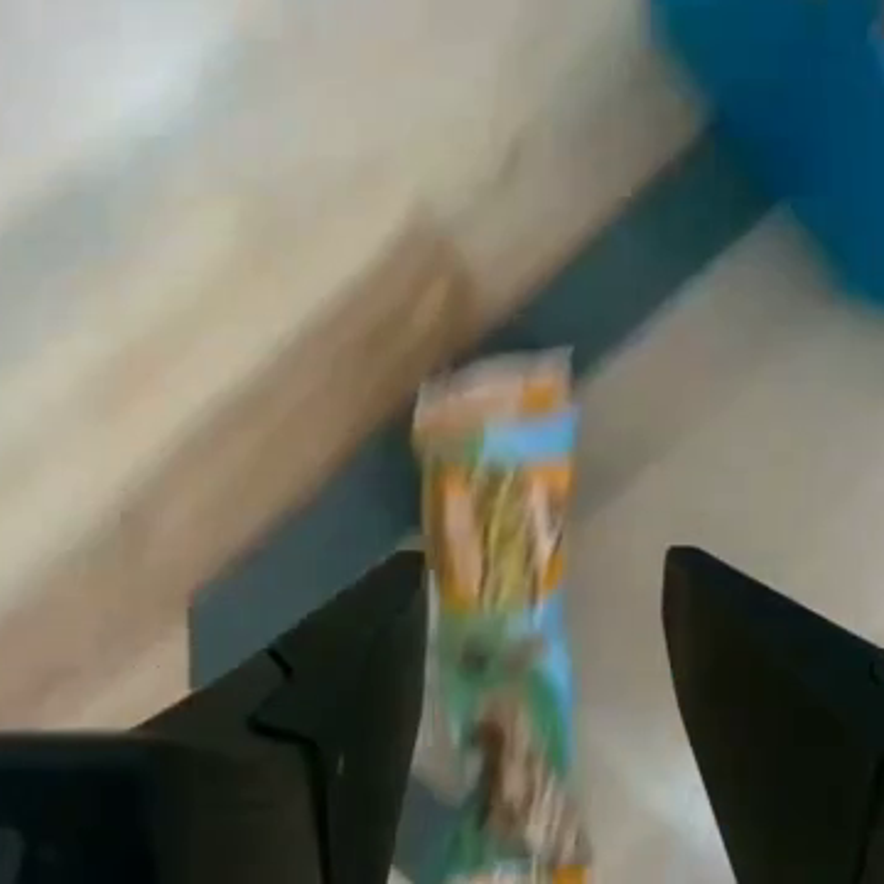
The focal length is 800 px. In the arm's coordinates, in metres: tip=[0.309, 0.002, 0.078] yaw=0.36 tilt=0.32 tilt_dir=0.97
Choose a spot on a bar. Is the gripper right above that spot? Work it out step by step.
Bar: pixel (499, 553)
Where the gripper would land: (446, 488)
Gap right in the image ≈ 0.012 m
Gap up in the image ≈ -0.015 m
Image right, in the arm's axes = (cos(yaw), sin(yaw)) = (cos(0.36), sin(0.36)) = (0.936, 0.352)
Image up, in the arm's axes = (-sin(yaw), cos(yaw)) = (-0.352, 0.936)
Move = gap right · image right + gap up · image up = 0.012 · (0.936, 0.352) + (-0.015) · (-0.352, 0.936) = (0.017, -0.010) m
New position = tip + move = (0.309, 0.002) + (0.017, -0.010) = (0.326, -0.008) m
Length of the move = √(0.017² + (-0.010)²) = 0.01972 m
Lined up (within 0.02 m)? 0.01972 < 0.02, so yes
